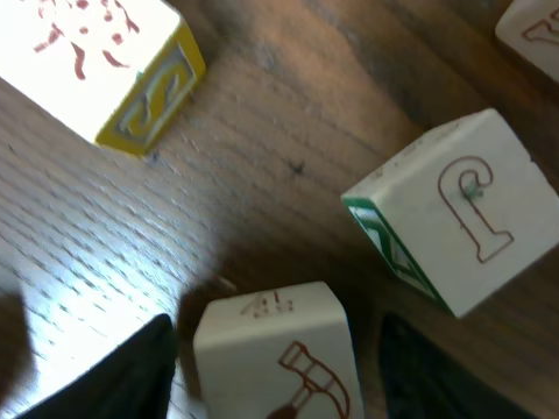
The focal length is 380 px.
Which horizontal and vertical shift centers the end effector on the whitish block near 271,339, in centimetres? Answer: You'd go 0.1 cm right and 1.7 cm up.
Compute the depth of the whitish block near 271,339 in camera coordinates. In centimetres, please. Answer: About 7.3 cm from the camera.
